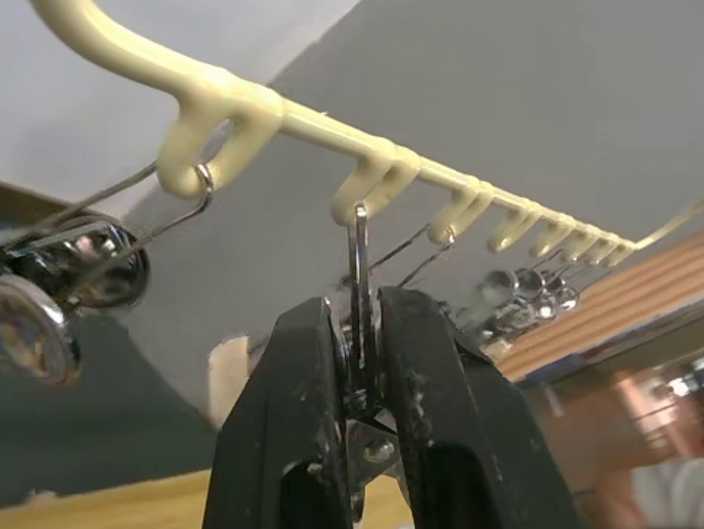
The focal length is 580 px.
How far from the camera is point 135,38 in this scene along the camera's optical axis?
3.35 inches

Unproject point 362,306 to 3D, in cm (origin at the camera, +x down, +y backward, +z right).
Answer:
(0.7, -10.0, 0.2)

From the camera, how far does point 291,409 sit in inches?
2.75

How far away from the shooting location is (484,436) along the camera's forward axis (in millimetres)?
65

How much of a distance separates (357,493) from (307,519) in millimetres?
46

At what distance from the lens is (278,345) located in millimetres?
82

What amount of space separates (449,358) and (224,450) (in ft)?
0.101

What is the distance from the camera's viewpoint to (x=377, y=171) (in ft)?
0.420

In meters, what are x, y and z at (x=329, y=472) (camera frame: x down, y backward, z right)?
(0.024, -0.065, -0.003)

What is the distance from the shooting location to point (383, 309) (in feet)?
0.300

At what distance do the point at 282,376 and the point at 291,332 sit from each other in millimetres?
12

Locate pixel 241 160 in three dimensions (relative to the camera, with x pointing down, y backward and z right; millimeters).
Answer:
(-20, -108, -21)

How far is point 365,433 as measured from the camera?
3.92 inches

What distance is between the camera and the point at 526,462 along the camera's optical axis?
6.5cm

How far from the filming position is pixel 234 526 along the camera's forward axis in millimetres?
61
